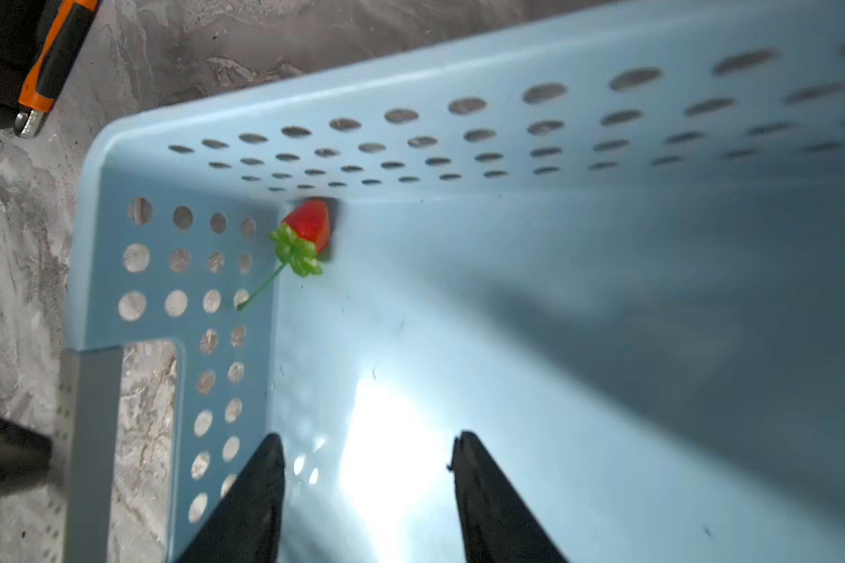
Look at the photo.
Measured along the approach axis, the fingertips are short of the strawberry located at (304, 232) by 79 mm.
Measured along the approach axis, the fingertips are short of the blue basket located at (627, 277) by 43 mm.
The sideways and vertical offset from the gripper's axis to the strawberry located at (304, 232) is 31 mm left and 22 mm up.
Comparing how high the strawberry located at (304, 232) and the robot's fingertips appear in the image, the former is higher.
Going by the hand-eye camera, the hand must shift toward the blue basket up.
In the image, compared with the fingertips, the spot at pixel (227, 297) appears higher.
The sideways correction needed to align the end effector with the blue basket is 80 mm right.
